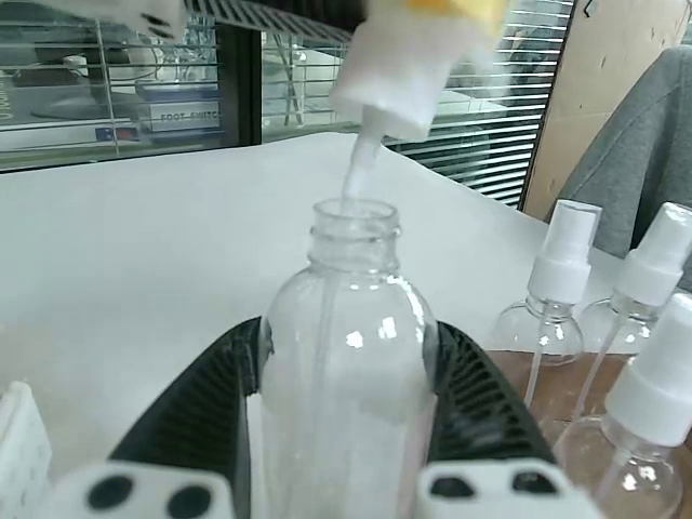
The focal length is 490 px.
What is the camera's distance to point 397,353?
11.3 centimetres

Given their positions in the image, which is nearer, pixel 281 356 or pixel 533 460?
pixel 533 460

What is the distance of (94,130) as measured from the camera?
0.690 meters

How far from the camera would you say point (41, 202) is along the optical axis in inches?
19.36

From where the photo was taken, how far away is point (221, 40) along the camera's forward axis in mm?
715

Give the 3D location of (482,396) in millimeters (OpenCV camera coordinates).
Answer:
(26, 28, 99)

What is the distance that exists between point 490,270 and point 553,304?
263 millimetres

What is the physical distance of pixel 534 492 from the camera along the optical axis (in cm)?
7.3

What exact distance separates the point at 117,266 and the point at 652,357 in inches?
15.25

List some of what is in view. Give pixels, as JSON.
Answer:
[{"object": "clear open bottle", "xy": [346, 378]}]

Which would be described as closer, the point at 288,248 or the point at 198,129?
the point at 288,248

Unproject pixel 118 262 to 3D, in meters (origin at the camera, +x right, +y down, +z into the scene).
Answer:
(-0.201, 0.002, 0.413)

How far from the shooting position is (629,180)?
0.492 metres

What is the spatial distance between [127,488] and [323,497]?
0.065 m

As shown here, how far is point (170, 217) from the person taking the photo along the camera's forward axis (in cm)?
49.1

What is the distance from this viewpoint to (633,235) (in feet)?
1.745

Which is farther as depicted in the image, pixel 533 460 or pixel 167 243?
pixel 167 243

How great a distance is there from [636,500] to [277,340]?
0.131 meters
